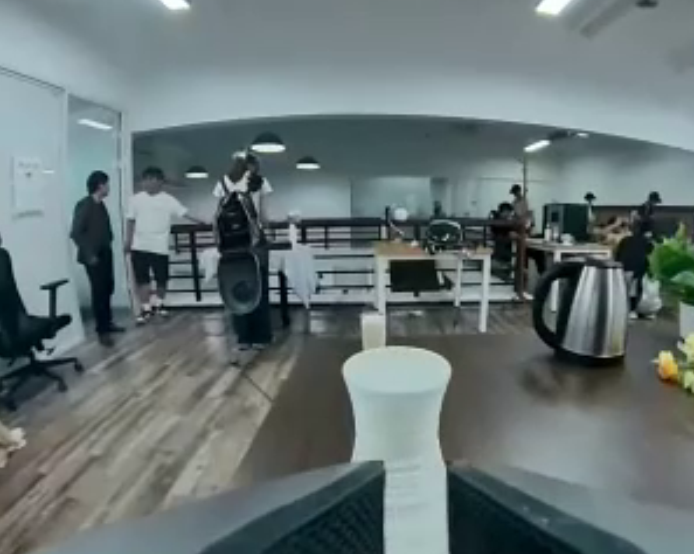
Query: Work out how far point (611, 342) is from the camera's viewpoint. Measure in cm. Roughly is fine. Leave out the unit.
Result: 55
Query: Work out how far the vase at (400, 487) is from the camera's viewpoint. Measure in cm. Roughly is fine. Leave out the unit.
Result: 16
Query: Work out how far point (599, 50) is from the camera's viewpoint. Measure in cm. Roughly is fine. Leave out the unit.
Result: 298
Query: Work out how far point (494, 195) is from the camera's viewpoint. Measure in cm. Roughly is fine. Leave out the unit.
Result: 469
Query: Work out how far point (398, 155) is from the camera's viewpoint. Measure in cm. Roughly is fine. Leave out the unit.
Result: 482
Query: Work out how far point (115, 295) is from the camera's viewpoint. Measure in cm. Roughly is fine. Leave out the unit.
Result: 375
